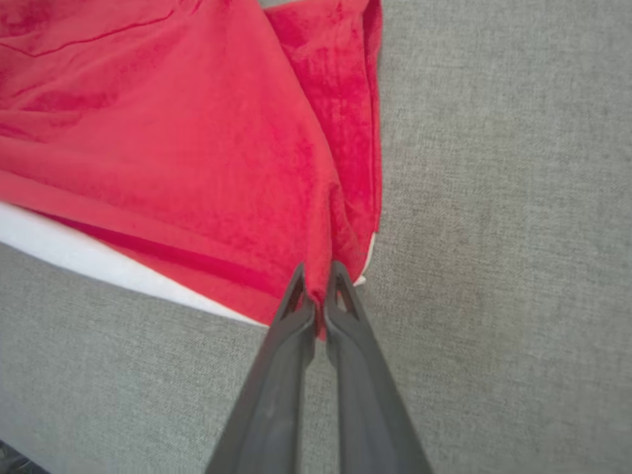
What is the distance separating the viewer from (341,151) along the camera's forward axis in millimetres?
125

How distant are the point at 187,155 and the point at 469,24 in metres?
0.134

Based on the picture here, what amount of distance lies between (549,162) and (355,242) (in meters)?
0.073

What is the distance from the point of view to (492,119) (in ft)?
0.383

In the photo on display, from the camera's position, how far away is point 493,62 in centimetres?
12.3

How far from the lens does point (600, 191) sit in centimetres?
10.1

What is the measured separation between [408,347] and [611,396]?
0.061m

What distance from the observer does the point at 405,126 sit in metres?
0.125

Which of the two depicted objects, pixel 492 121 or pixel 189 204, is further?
pixel 189 204

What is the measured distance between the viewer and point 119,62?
165 mm

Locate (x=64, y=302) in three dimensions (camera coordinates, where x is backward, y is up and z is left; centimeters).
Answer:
(-15.4, -3.1, 11.8)

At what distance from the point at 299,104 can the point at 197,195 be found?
0.187 ft

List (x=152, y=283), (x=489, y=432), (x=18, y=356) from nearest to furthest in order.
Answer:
(x=489, y=432) → (x=152, y=283) → (x=18, y=356)

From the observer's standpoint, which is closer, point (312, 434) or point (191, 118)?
point (312, 434)

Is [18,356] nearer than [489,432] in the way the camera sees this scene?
No

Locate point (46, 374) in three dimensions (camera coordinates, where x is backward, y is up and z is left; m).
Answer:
(-0.152, -0.065, 0.127)

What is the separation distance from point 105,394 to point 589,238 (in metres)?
0.196

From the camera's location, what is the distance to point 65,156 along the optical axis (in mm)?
161

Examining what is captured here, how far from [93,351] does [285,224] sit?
0.344 ft

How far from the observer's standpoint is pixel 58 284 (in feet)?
0.514

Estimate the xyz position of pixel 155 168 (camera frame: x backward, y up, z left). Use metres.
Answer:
(-0.146, 0.031, 0.071)

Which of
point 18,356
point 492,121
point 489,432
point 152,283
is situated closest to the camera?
point 489,432

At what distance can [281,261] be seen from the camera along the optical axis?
0.124 meters
